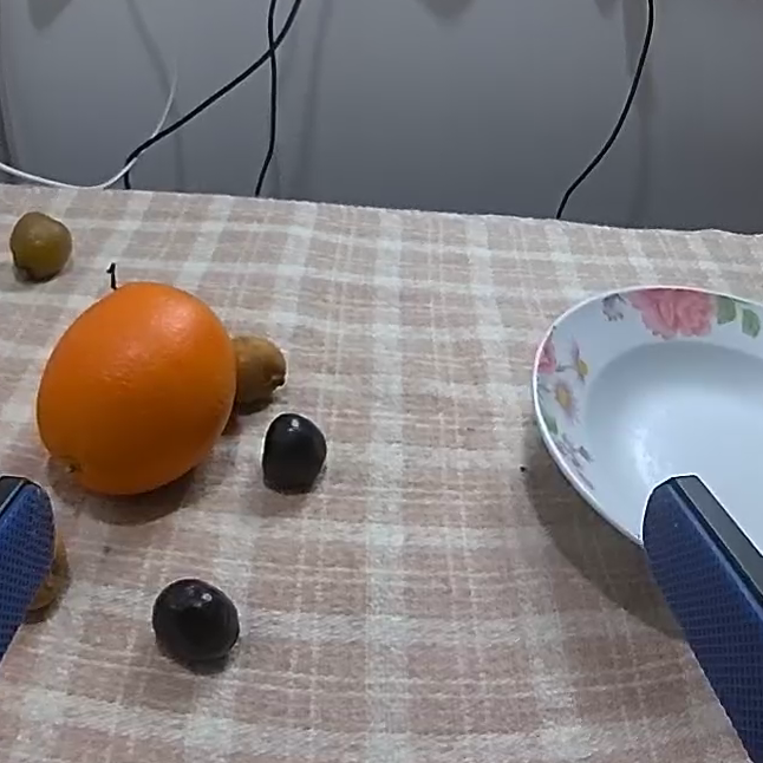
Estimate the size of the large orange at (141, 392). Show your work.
Real span ~ 6.2 cm
Edges: (70, 326), (207, 453)
Apparent span = sqrt((207 - 70)**2 + (453 - 326)**2) = 187 px
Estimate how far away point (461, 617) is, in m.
0.203
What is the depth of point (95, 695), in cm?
17.0
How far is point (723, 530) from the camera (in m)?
0.085
